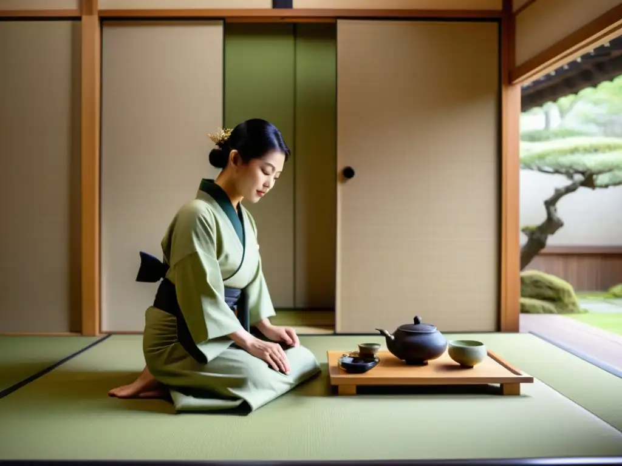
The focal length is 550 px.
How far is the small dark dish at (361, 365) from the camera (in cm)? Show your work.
Edge pixels: (338, 360), (378, 363)
Physical size ≈ 16.6 cm
Size in the image = √((378 − 338)² + (363 − 360)²) = 40 px
Distance from the camera = focal length × physical size / size in the image = 550 × 16.6 / 40 = 228.2 cm
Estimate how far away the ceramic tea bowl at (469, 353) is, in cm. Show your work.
Edge pixels: (448, 353), (487, 353)
Physical size ≈ 16.5 cm
Size in the image = 487 − 448 = 39 px
Distance from the camera = focal length × physical size / size in the image = 550 × 16.5 / 39 = 232.7 cm
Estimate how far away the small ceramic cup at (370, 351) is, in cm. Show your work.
Edge pixels: (358, 346), (380, 346)
Physical size ≈ 9.9 cm
Size in the image = 380 − 358 = 22 px
Distance from the camera = focal length × physical size / size in the image = 550 × 9.9 / 22 = 247.5 cm
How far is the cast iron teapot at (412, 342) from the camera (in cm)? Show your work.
Edge pixels: (388, 350), (441, 332)
Physical size ≈ 23.8 cm
Size in the image = √((441 − 388)² + (350 − 332)²) = 56 px
Distance from the camera = focal length × physical size / size in the image = 550 × 23.8 / 56 = 233.8 cm
